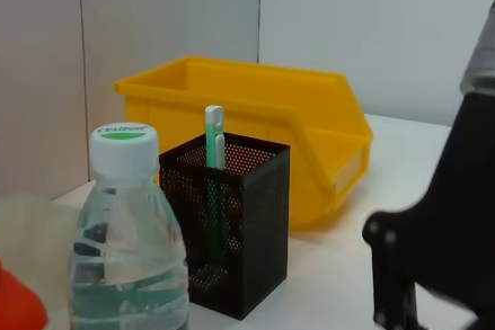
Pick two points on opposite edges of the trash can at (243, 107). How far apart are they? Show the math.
True size ≈ 23.4 cm
Edges: (169, 62), (360, 180)
Apparent size = √((360 - 169)² + (180 - 62)²) = 225 px
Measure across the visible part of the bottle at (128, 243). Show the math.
True size ≈ 5.2 cm
Edges: (73, 243), (183, 243)
Apparent size = 183 - 73 = 110 px
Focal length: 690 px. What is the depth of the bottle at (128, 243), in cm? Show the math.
Distance = focal length × true size / apparent size = 690 × 5.2 / 110 = 32.6 cm
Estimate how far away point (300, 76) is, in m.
0.701
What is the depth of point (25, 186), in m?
0.645
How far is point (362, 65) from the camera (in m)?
0.996
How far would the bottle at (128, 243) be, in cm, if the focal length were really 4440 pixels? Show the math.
Distance = focal length × true size / apparent size = 4440 × 5.2 / 110 = 209.9 cm
